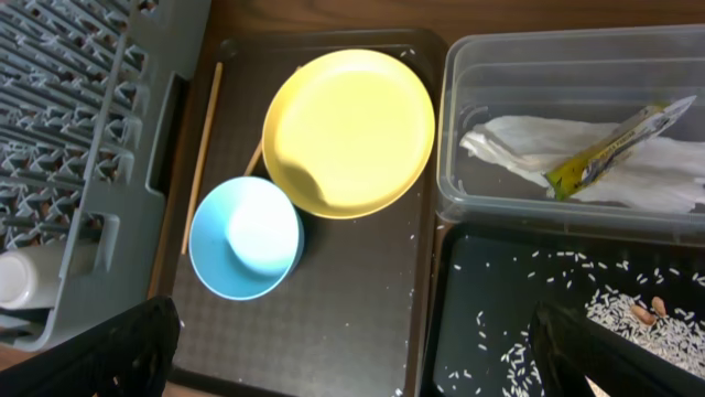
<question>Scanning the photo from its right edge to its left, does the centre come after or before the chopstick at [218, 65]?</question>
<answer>before</answer>
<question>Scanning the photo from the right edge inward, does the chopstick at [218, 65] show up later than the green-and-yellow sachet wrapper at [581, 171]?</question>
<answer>yes</answer>
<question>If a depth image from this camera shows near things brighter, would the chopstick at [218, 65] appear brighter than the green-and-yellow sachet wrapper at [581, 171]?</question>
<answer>no</answer>
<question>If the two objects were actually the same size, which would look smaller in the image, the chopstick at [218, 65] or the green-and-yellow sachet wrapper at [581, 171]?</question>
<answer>the chopstick</answer>
